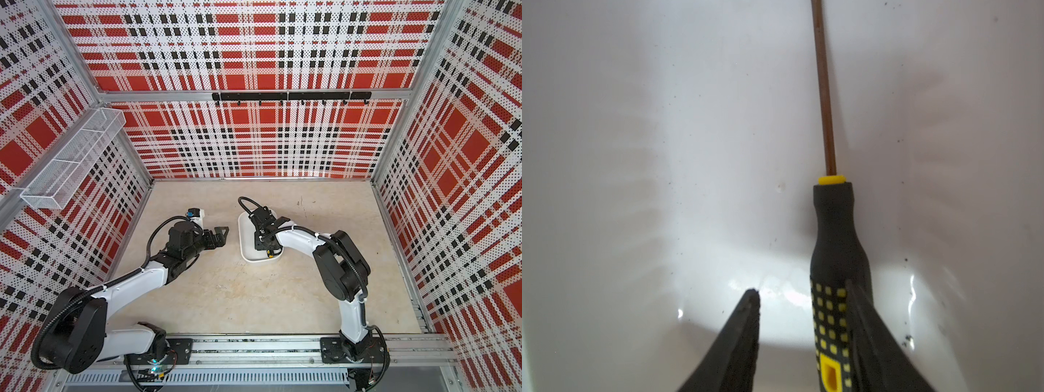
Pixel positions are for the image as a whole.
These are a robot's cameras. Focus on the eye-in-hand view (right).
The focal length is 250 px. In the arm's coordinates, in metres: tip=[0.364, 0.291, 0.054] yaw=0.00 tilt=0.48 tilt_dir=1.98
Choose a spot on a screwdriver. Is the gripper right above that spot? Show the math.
Screwdriver: at (830, 228)
Where the gripper would land: (804, 289)
Offset right in the image ≈ 0.011 m
Offset up in the image ≈ 0.026 m
Image right, in the arm's axes = (cos(yaw), sin(yaw)) = (cos(0.00), sin(0.00)) = (1.000, 0.000)
Image up, in the arm's axes = (-sin(yaw), cos(yaw)) = (0.000, 1.000)
Move = offset right · image right + offset up · image up = 0.011 · (1.000, 0.000) + 0.026 · (0.000, 1.000) = (0.011, 0.026) m
Goal = tip + move = (0.364, 0.291) + (0.011, 0.026) = (0.375, 0.317) m
Length of the move = √(0.011² + 0.026²) = 0.028 m
Lined up (within 0.02 m)? 0.028 ≥ 0.02, so no
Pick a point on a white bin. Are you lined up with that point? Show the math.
White bin: at (600, 145)
Where the gripper would land: (804, 289)
Offset right in the image ≈ -0.088 m
Offset up in the image ≈ 0.059 m
Image right, in the arm's axes = (cos(yaw), sin(yaw)) = (cos(0.00), sin(0.00)) = (1.000, 0.000)
Image up, in the arm's axes = (-sin(yaw), cos(yaw)) = (0.000, 1.000)
Move = offset right · image right + offset up · image up = -0.088 · (1.000, 0.000) + 0.059 · (0.000, 1.000) = (-0.088, 0.059) m
Goal = tip + move = (0.364, 0.291) + (-0.088, 0.059) = (0.276, 0.350) m
Length of the move = √((-0.088)² + 0.059²) = 0.106 m
Lined up (within 0.02 m)? 0.106 ≥ 0.02, so no
